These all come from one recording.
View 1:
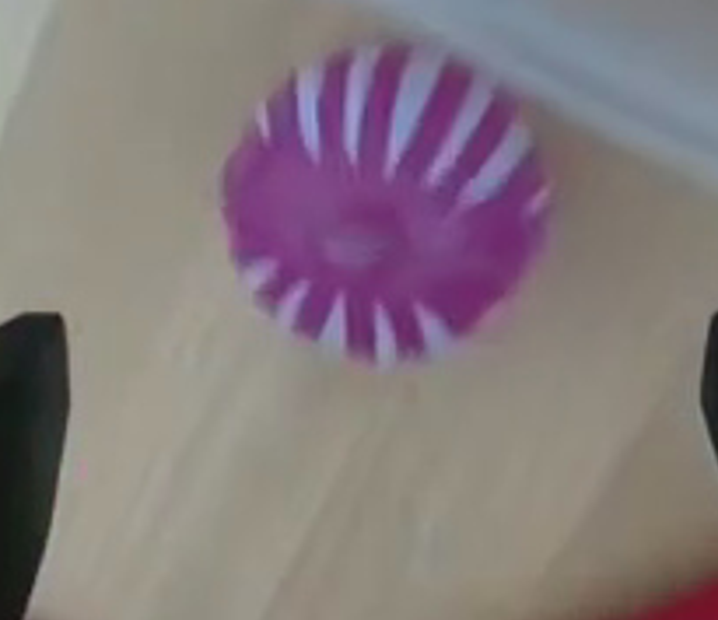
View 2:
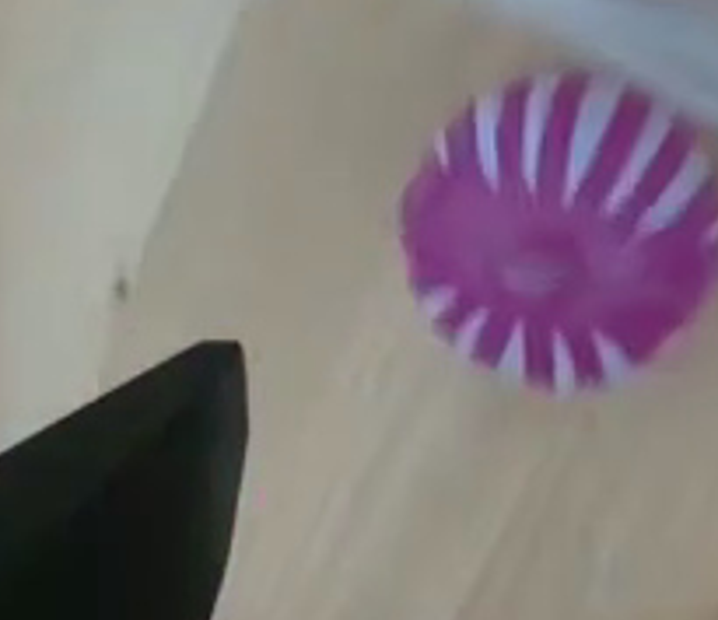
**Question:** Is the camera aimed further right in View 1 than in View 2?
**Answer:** yes

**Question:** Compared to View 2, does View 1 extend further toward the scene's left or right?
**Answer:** right

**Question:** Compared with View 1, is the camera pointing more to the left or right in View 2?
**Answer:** left

